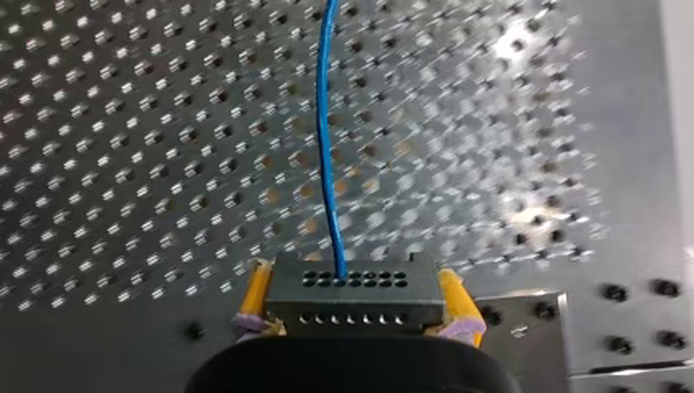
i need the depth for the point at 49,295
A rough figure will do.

Approximately 29 cm.

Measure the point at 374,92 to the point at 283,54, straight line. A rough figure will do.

Best guess: 6 cm.

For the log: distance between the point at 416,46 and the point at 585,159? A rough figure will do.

About 11 cm.

